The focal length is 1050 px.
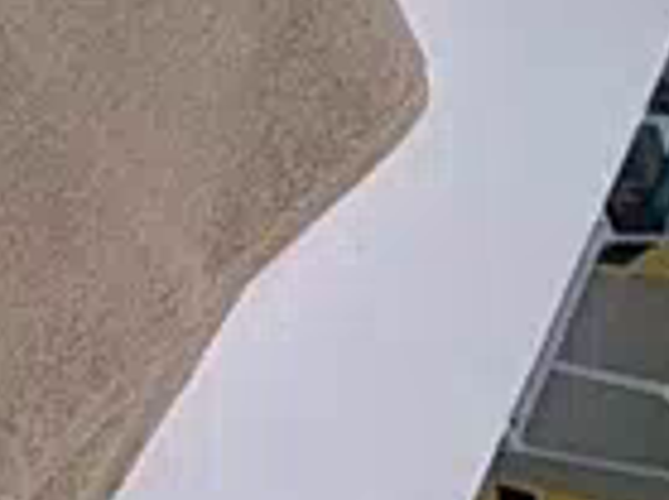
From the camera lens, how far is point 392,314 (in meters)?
0.41

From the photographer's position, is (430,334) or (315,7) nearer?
(315,7)

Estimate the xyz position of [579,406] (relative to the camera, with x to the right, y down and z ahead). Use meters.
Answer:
(0.470, 0.317, 2.201)

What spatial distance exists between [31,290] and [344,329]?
16.6 centimetres

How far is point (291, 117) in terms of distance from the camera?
0.29 metres

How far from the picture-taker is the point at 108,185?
0.838 ft

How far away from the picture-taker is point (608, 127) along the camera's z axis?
21.49 inches

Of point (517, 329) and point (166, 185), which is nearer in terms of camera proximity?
point (166, 185)

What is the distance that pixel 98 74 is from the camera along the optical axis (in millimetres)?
253

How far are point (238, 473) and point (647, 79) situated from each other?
330 mm

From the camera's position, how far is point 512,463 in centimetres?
219.9

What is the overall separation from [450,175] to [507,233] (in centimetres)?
5.4

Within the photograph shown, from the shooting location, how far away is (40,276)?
0.24 metres

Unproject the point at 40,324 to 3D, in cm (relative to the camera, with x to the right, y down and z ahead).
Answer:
(-7.0, 1.7, 24.2)

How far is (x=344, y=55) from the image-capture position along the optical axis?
0.992 ft

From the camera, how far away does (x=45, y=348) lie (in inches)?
9.58

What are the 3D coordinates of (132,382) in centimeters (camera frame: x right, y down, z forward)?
(-5.2, 3.4, 26.6)

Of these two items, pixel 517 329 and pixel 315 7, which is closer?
pixel 315 7

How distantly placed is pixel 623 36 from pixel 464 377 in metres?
0.20

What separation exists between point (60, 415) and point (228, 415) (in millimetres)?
98

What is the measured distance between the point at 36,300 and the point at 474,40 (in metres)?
0.25
